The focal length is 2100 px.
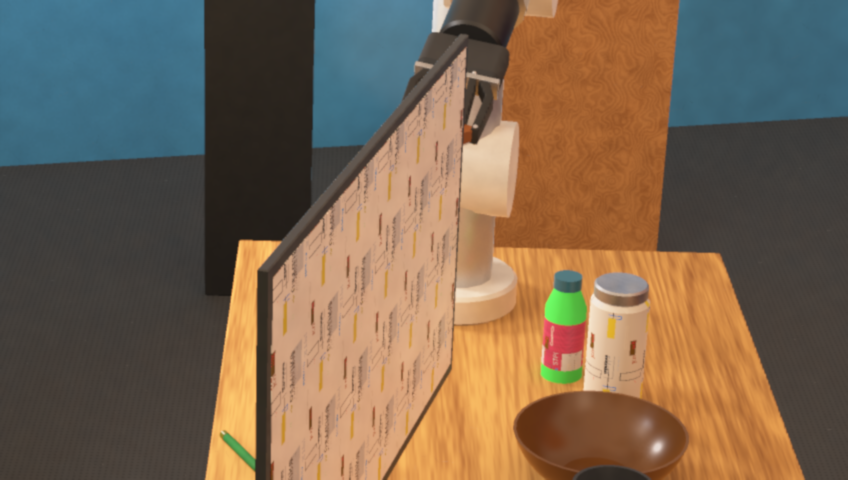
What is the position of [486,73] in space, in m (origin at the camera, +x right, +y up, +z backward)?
(0.062, 0.166, -2.096)

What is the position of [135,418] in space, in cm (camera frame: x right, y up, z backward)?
(-55.7, -34.5, -406.6)

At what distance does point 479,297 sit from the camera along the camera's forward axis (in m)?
2.346

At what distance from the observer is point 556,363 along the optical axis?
222.8 centimetres

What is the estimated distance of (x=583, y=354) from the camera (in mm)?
2243

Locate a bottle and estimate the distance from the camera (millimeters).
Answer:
(564, 329), 2211 millimeters

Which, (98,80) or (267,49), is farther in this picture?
(98,80)

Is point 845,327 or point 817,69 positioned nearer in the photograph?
point 845,327

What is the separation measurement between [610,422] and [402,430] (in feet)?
1.075

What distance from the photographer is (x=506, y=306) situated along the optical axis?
237.5 centimetres

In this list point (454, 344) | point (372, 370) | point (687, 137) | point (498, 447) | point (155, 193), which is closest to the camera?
point (372, 370)

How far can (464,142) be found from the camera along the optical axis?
2056 millimetres

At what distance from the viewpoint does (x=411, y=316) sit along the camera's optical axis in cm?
182.2

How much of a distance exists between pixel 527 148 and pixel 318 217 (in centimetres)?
321.2

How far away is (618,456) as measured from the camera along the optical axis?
2.086m

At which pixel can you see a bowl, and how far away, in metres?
(599,434), 2.102 metres

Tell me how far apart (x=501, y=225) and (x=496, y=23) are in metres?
2.644

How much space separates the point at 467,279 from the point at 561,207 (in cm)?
240.6

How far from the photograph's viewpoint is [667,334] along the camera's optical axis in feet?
7.732
